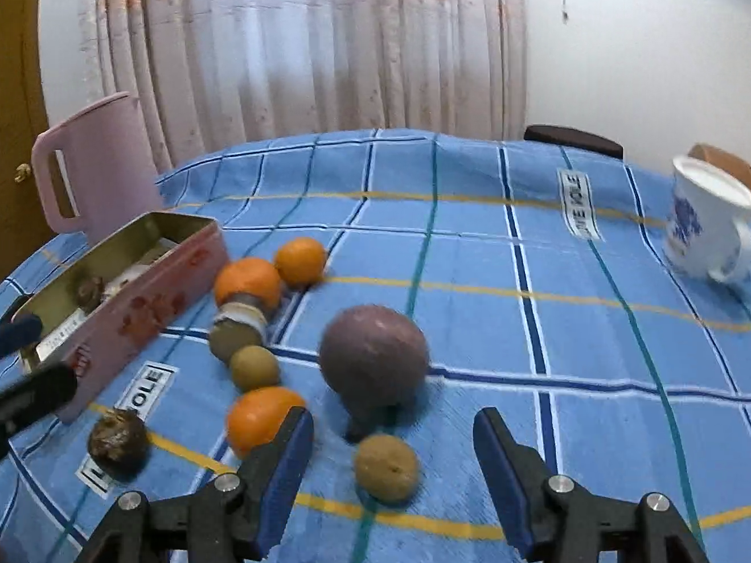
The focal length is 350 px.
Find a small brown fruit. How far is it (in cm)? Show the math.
Location: (386, 467)
Endpoints: (353, 471), (421, 471)
Apparent span = 421 - 353 = 68 px
Real span ≈ 2.6 cm
Depth = focal length · real span / apparent span = 350 · 2.6 / 68 = 13.4 cm
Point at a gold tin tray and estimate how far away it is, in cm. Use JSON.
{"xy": [154, 296], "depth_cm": 20.8}
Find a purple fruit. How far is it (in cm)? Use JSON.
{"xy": [373, 356], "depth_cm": 14.2}
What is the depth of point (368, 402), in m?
0.150
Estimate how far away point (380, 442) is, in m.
0.131
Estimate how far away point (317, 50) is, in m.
0.981
